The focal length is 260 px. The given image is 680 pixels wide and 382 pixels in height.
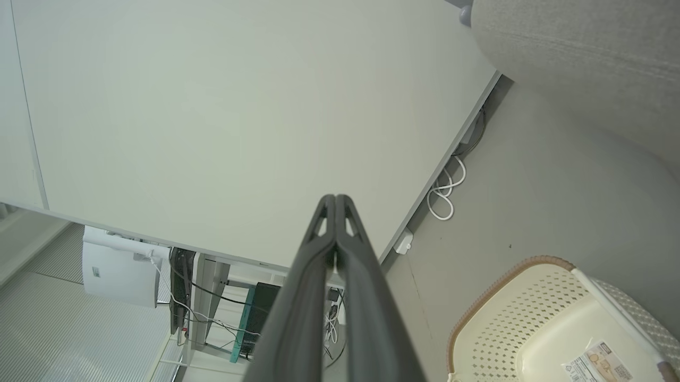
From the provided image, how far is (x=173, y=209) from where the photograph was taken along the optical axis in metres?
0.84

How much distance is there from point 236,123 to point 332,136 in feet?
0.85

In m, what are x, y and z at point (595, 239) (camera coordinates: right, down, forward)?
(0.435, 0.086, 0.418)

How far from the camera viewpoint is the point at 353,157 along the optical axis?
0.77 meters

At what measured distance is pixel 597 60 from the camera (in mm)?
183

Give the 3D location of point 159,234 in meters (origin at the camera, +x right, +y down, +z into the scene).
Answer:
(-0.620, 0.159, 0.893)

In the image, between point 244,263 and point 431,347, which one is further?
point 244,263

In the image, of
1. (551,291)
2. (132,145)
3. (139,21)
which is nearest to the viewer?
(551,291)

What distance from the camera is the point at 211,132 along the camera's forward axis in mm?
708

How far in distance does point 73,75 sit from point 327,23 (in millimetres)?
635

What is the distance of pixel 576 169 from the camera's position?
1.575 ft

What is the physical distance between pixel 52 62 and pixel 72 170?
0.32 metres

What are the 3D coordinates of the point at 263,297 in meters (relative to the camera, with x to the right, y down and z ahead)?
(-0.578, 0.849, 2.022)

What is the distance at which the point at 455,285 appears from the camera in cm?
70.4

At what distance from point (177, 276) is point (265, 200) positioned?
566mm

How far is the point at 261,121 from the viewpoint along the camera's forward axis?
701 mm

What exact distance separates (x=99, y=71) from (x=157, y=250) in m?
0.70

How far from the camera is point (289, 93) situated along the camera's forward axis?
0.66m

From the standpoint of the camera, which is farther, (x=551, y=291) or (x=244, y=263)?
(x=244, y=263)

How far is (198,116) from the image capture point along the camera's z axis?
684mm

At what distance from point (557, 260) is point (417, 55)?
1.724 feet

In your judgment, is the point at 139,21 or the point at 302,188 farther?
the point at 302,188

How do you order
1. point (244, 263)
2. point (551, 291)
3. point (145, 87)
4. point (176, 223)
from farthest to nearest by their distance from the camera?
point (244, 263) → point (176, 223) → point (145, 87) → point (551, 291)
